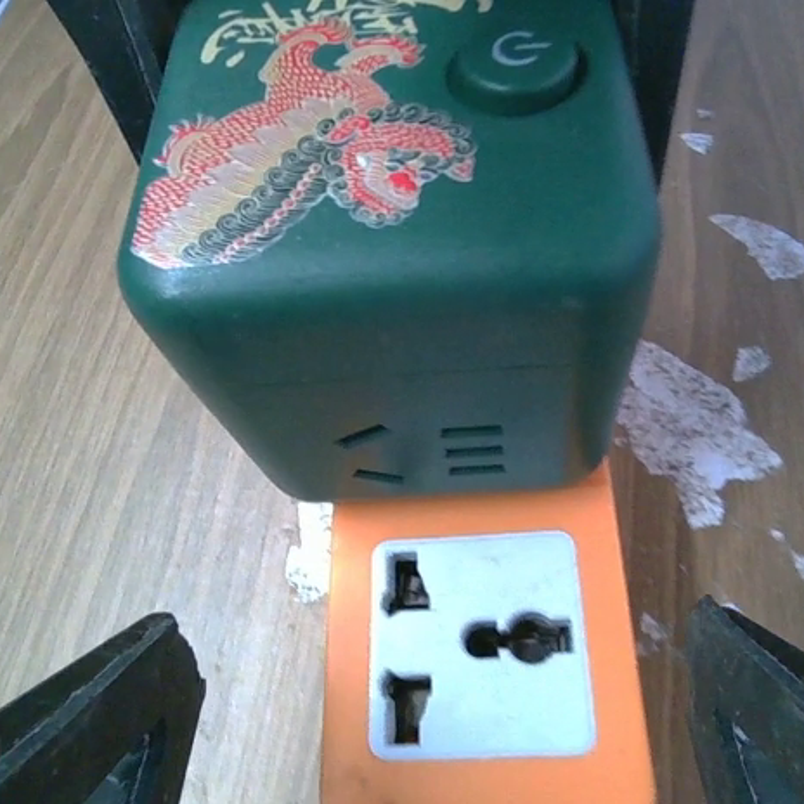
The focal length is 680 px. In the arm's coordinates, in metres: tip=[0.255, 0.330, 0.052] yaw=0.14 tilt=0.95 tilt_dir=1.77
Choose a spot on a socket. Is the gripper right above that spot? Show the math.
Socket: at (479, 645)
Spot straight below the gripper: (446, 660)
Error right in the image ≈ 0.005 m
Error up in the image ≈ 0.002 m
Image right, in the arm's axes = (cos(yaw), sin(yaw)) = (cos(0.14), sin(0.14)) = (0.990, 0.140)
Image up, in the arm's axes = (-sin(yaw), cos(yaw)) = (-0.140, 0.990)
Move = error right × image right + error up × image up = 0.005 × (0.990, 0.140) + 0.002 × (-0.140, 0.990) = (0.005, 0.003) m
Goal = tip + move = (0.255, 0.330) + (0.005, 0.003) = (0.260, 0.333) m
Distance to move = √(0.005² + 0.003²) = 0.006 m
Lined up (within 0.02 m)? 0.006 < 0.02, so yes
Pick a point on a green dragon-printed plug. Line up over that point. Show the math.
Green dragon-printed plug: at (390, 252)
Spot straight below the gripper: (446, 660)
Error right in the image ≈ 0.001 m
Error up in the image ≈ 0.028 m
Image right, in the arm's axes = (cos(yaw), sin(yaw)) = (cos(0.14), sin(0.14)) = (0.990, 0.140)
Image up, in the arm's axes = (-sin(yaw), cos(yaw)) = (-0.140, 0.990)
Move = error right × image right + error up × image up = 0.001 × (0.990, 0.140) + 0.028 × (-0.140, 0.990) = (-0.003, 0.028) m
Goal = tip + move = (0.255, 0.330) + (-0.003, 0.028) = (0.252, 0.358) m
Distance to move = √((-0.003)² + 0.028²) = 0.028 m
Lined up to begin with (within 0.02 m)? 0.028 ≥ 0.02, so no
